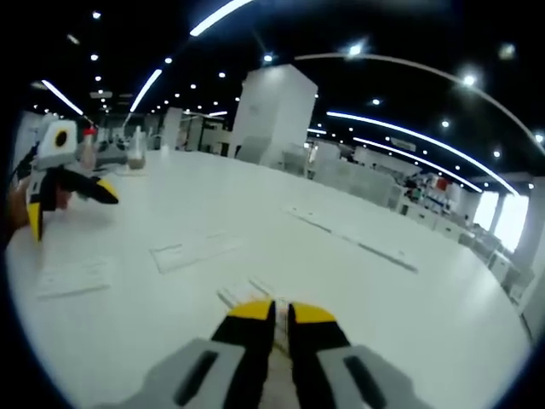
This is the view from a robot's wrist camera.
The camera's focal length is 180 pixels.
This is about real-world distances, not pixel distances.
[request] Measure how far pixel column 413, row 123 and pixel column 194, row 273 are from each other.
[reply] A string stretched from pixel column 413, row 123 to pixel column 194, row 273 would measure 4847 mm.
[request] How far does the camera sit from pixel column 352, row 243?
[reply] Relative to the camera, pixel column 352, row 243 sits at a depth of 273 mm.
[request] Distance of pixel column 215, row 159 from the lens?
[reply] Along the camera's viewing axis, pixel column 215, row 159 is 994 mm out.
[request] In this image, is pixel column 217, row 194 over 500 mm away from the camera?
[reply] no
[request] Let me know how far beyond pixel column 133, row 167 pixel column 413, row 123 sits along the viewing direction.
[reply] Compared with pixel column 133, row 167, pixel column 413, row 123 is farther from the lens by 2448 mm.
